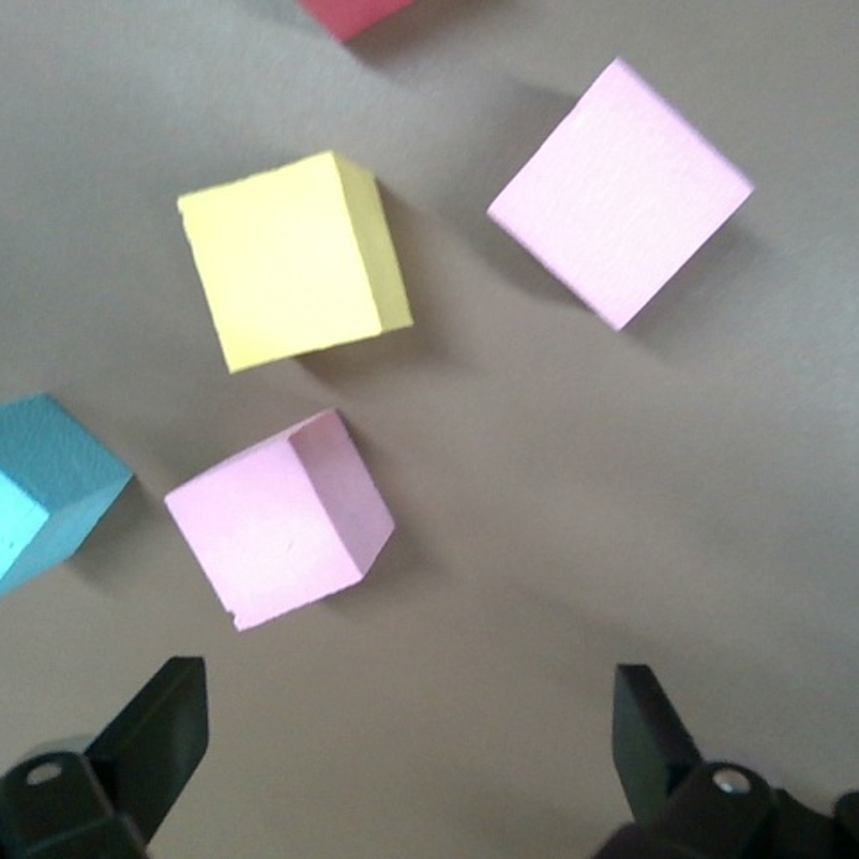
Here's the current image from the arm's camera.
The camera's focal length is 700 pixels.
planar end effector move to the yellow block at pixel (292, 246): left 4.6 centimeters, up 12.2 centimeters
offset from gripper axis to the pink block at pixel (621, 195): right 6.3 centimeters, up 13.4 centimeters
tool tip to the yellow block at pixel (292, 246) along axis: 8.8 centimeters
